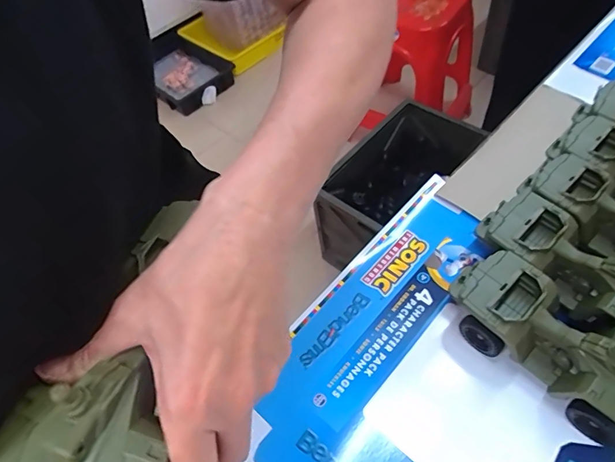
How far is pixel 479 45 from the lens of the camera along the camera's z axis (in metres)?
1.648

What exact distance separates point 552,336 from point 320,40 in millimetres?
318

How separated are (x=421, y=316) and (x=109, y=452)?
0.345 metres

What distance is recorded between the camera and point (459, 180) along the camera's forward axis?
0.761 metres

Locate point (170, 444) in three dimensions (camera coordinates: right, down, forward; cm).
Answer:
(-5.6, 8.8, 18.3)

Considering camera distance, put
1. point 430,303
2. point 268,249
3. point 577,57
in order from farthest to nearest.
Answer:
point 577,57, point 430,303, point 268,249

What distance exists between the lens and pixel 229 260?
0.191 m

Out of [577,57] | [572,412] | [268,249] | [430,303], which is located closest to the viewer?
[268,249]

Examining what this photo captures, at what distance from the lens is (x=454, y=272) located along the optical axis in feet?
1.600

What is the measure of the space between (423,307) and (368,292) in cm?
6.2

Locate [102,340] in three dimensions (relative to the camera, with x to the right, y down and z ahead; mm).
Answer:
(-96, 51, 210)

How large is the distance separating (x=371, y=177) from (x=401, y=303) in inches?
30.92

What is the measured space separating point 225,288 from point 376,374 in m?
0.293

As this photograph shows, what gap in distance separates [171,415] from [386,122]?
1.206 m

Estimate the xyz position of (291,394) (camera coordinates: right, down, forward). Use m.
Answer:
(-0.015, 0.162, 0.432)

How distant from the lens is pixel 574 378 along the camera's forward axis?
358mm

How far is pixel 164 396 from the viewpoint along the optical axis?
0.608 feet

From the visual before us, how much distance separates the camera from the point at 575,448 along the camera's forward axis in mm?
369

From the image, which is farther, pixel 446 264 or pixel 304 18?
pixel 446 264

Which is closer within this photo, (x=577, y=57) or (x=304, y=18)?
(x=304, y=18)

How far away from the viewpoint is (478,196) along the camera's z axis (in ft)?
2.450

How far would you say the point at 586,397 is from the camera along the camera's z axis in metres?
0.337
